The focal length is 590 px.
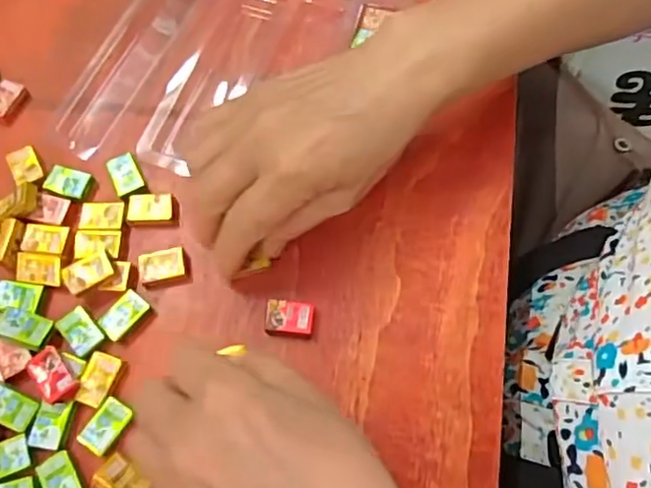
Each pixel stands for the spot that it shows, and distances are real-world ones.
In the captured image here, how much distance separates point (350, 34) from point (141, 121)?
141 mm

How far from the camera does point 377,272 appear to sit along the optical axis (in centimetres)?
32.4

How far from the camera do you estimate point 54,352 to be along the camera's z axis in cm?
30.2

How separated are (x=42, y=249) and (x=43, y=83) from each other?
12.4 centimetres

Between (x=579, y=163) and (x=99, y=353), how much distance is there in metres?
0.38

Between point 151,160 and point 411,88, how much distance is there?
16.4cm

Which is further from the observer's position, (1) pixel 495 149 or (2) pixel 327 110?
(1) pixel 495 149

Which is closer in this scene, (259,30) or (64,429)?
(64,429)

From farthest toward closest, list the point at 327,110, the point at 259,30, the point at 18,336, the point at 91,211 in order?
the point at 259,30 > the point at 91,211 > the point at 18,336 > the point at 327,110

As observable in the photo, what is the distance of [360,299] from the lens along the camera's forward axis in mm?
319

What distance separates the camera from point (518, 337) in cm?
36.0

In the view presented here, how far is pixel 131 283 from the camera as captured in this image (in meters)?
0.33

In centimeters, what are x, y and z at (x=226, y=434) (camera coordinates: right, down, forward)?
(-3.6, 6.8, 21.2)

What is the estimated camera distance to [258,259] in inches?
12.54

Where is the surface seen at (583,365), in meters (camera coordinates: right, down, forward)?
(0.124, 0.058, 0.283)

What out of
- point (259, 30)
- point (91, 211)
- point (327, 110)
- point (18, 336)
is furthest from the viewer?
point (259, 30)

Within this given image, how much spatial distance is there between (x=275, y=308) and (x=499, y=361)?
0.12 meters

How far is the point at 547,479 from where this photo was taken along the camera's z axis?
1.029ft

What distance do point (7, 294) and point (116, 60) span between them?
0.16 m

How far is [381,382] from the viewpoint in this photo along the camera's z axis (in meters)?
0.30

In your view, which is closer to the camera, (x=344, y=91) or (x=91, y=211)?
(x=344, y=91)

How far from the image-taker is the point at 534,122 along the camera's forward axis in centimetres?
44.6

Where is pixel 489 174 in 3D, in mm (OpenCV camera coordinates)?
(95, -40, 342)
